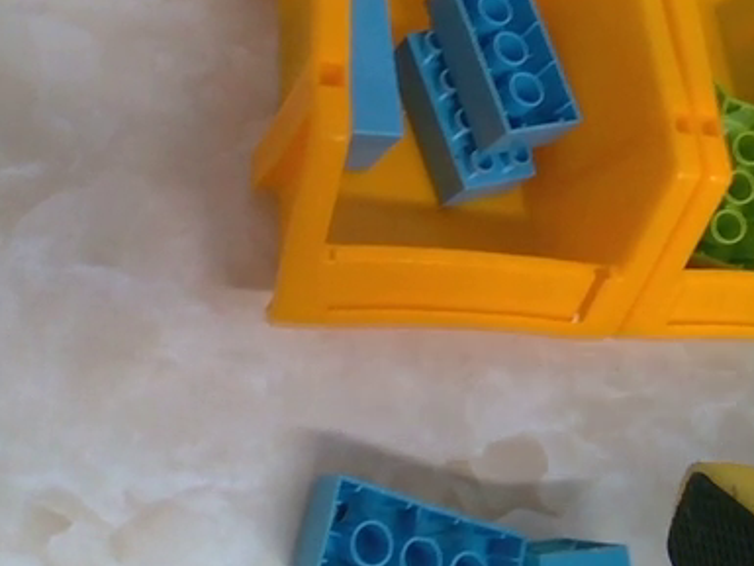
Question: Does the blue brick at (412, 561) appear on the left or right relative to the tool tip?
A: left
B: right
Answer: B

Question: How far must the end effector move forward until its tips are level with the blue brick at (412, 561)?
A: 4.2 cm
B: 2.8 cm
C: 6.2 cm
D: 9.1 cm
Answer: D

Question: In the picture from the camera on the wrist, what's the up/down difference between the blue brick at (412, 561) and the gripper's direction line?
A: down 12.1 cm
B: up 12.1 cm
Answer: A

